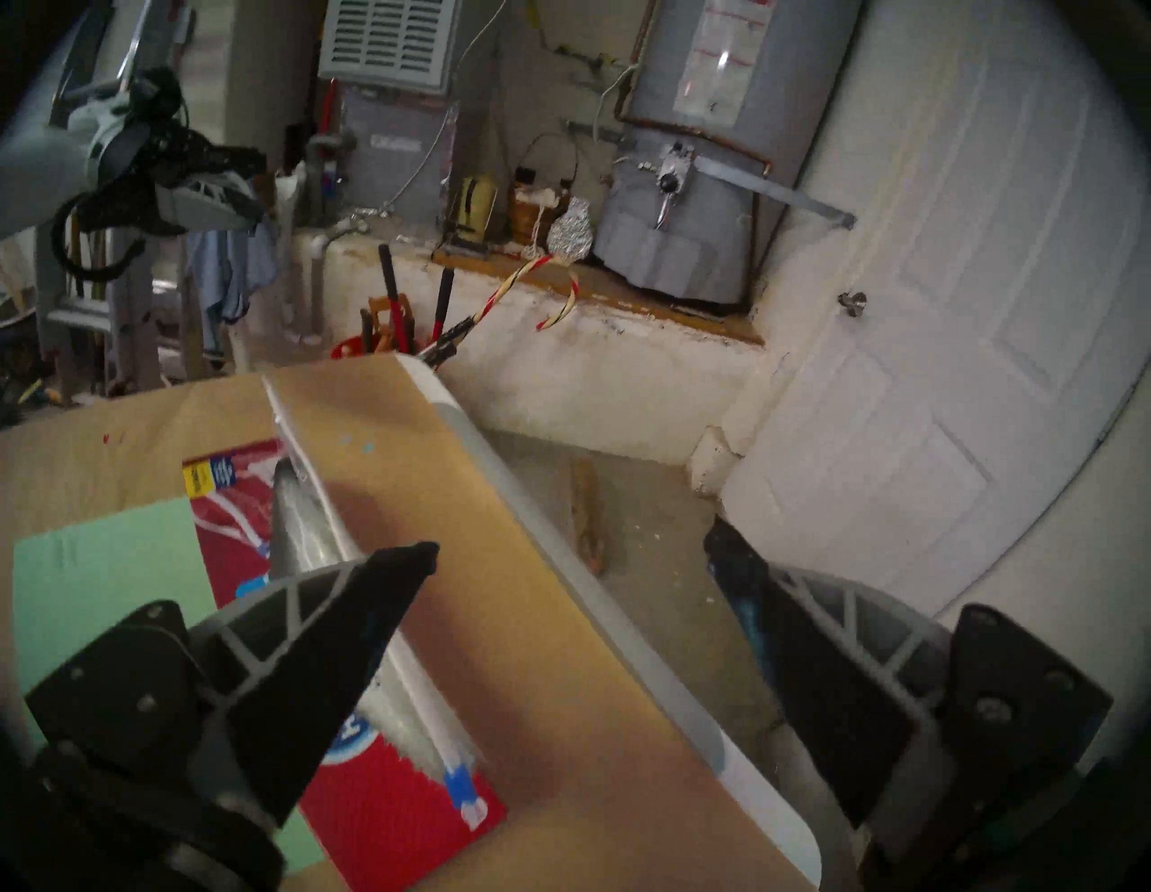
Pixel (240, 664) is 225 millimeters above the table.
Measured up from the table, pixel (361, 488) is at 0 millimeters.
